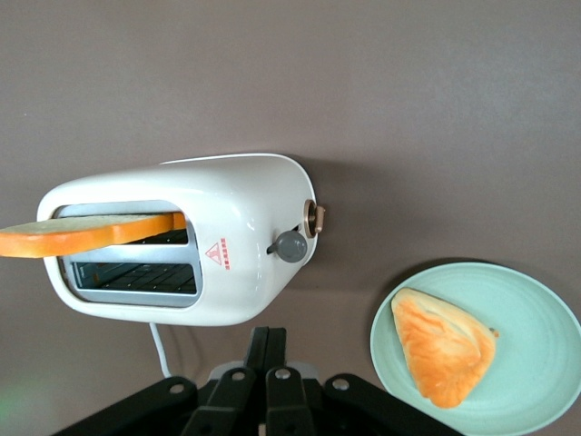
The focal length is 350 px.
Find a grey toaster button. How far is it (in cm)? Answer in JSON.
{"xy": [290, 246], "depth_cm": 25.6}
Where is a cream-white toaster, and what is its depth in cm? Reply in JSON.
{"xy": [182, 240], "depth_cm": 27.9}
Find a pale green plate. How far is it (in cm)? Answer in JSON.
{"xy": [545, 310], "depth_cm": 33.4}
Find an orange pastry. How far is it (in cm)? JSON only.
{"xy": [445, 349], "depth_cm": 33.5}
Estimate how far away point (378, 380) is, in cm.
41.7
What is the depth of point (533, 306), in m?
0.337
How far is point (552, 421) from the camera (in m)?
0.341
